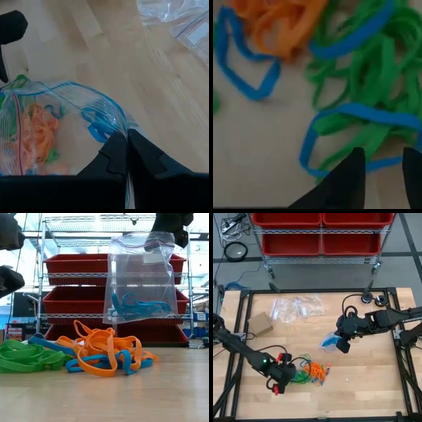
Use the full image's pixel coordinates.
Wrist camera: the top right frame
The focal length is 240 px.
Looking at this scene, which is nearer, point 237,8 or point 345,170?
point 345,170

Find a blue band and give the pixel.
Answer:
(350,110)

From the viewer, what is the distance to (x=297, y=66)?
153 millimetres

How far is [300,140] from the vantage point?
0.484 feet

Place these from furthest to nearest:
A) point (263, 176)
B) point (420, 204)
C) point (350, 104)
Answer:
point (263, 176) > point (350, 104) > point (420, 204)

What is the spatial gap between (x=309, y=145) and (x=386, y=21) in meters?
0.09

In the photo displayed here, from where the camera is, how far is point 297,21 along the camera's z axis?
14.6cm

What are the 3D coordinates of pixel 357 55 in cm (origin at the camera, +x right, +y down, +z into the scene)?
(2.3, -2.8, 13.3)

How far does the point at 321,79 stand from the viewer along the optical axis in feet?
0.49

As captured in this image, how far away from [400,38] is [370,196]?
3.80 inches

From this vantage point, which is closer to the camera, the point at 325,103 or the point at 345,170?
the point at 345,170

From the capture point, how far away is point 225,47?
16.5cm

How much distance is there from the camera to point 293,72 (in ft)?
0.50

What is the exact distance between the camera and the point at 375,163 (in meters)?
0.13

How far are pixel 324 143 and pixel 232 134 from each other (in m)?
0.06

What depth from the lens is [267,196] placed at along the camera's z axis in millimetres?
148

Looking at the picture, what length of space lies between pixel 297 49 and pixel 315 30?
0.055 ft

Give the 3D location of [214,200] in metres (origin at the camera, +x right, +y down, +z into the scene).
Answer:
(-0.062, 0.059, 0.156)
